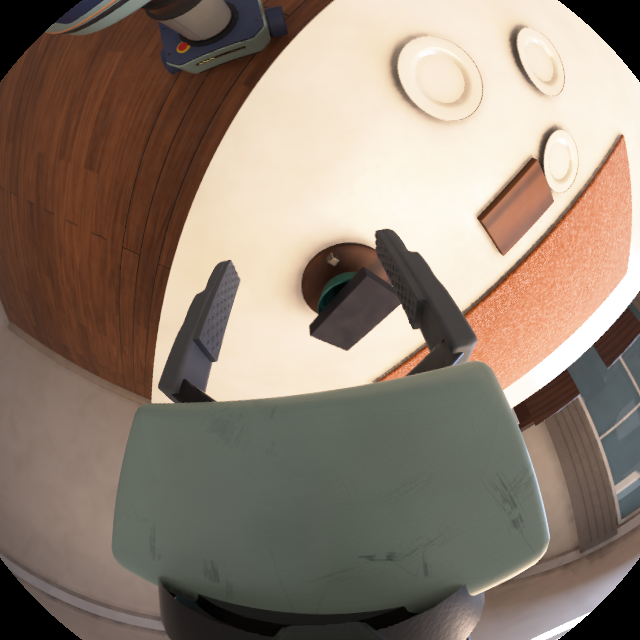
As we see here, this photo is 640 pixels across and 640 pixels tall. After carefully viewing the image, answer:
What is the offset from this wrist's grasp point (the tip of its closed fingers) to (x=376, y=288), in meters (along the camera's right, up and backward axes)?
(0.077, 0.002, -0.153)

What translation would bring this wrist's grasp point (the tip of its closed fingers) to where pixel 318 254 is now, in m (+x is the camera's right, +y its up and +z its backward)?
(0.007, 0.056, -0.201)

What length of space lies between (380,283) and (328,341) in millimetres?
115

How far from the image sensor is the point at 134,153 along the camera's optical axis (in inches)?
26.57

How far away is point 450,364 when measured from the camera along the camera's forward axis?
61mm

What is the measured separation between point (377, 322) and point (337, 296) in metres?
0.07

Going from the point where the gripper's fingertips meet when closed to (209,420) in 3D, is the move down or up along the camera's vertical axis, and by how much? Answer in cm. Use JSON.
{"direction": "down", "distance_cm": 5.6}

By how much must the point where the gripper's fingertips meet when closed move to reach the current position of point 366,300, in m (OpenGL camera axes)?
(0.067, -0.012, -0.165)

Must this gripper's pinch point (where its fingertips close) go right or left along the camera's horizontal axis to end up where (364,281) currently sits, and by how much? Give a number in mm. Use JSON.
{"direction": "right", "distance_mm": 61}

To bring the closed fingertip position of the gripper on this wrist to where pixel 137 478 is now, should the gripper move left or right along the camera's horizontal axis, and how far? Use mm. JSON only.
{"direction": "left", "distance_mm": 30}

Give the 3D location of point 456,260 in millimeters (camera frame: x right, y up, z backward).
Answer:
(229, 100, -351)

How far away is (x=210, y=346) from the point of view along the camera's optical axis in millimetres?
91

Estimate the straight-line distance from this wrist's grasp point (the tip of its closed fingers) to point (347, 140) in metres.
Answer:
0.20

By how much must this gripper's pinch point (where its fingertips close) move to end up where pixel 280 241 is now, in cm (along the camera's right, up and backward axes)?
(-4.6, 7.2, -18.8)

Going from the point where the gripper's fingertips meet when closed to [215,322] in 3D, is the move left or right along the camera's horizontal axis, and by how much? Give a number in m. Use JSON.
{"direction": "left", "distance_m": 0.037}

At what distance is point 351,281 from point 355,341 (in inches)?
3.83

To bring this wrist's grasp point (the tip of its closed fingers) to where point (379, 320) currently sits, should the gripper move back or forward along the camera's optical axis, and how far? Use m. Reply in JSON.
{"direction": "forward", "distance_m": 0.191}

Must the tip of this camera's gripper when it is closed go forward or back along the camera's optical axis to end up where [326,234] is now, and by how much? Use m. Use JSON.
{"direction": "forward", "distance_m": 0.185}

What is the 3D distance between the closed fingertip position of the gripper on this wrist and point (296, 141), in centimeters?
19.6

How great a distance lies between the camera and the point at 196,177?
83.2cm
